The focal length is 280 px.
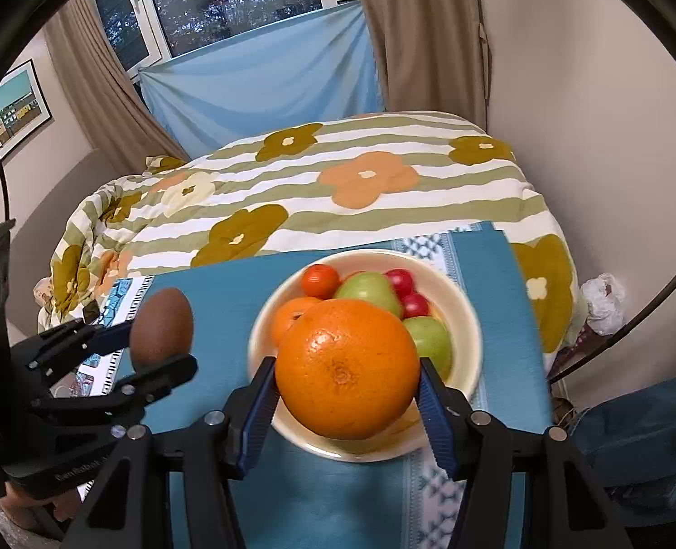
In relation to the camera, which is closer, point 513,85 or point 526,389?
point 526,389

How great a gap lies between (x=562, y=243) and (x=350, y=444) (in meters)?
0.585

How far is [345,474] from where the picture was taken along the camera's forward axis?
182mm

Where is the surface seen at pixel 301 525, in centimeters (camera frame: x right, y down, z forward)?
(-3.2, 20.2, 15.6)

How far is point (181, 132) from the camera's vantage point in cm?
131.4

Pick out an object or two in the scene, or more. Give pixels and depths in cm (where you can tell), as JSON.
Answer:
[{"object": "teal cloth", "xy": [217, 291], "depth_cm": 34.3}, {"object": "flowered striped duvet", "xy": [367, 178], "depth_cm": 75.4}, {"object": "cream round bowl", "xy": [473, 341], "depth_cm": 20.0}, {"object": "small orange mandarin", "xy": [294, 319]}]

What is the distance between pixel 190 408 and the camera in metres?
0.242

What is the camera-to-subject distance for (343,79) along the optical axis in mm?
1169

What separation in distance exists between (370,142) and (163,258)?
2.568 ft

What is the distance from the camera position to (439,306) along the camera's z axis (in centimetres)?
25.0

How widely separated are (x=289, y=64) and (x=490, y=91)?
0.967 metres

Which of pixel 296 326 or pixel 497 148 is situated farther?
pixel 497 148

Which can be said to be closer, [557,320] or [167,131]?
[557,320]

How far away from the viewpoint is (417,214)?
2.059 ft

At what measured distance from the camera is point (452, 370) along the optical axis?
0.689 feet

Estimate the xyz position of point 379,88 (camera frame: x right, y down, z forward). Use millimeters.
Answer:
(201, -964, 1191)

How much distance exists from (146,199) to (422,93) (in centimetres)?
134.4

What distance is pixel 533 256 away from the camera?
1.512 feet
